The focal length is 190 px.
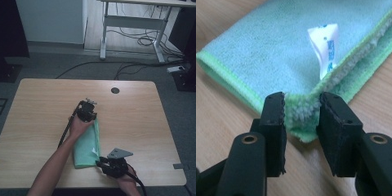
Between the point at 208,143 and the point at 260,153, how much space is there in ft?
0.259

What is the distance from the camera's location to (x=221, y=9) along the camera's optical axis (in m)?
0.221

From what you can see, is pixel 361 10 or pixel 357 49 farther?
pixel 361 10

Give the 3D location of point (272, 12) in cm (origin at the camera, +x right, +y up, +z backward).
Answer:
(-2.0, 7.7, -17.4)

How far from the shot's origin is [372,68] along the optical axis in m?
0.137

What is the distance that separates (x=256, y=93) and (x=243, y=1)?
14.7cm

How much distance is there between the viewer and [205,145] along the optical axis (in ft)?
0.407

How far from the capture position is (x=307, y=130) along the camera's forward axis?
97 millimetres

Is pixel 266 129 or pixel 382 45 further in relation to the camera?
pixel 382 45

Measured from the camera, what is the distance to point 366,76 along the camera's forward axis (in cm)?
12.9

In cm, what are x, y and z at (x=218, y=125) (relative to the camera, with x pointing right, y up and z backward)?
(-5.2, -1.9, -13.1)

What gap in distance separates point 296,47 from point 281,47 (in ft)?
0.039

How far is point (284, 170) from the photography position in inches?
4.19

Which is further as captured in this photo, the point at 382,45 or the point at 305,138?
the point at 382,45

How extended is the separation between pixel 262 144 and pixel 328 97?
40 millimetres

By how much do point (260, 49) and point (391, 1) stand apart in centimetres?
11.8

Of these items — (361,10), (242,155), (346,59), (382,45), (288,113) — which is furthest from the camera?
(361,10)

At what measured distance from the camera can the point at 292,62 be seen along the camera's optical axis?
0.145m

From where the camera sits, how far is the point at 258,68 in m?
0.143

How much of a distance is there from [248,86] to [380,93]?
0.291 ft

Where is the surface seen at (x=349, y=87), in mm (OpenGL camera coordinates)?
(32, 6, -113)

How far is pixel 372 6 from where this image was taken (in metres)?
0.166

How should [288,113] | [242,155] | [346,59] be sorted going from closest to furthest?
[242,155] → [288,113] → [346,59]
